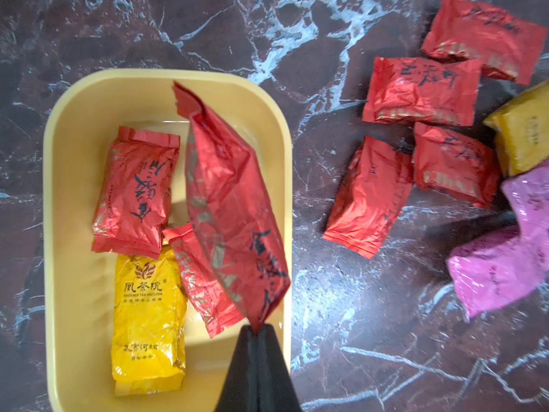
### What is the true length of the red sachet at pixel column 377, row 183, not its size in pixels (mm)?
Around 99 mm, longest side.

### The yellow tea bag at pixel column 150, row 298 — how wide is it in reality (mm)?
Looks like 54 mm.

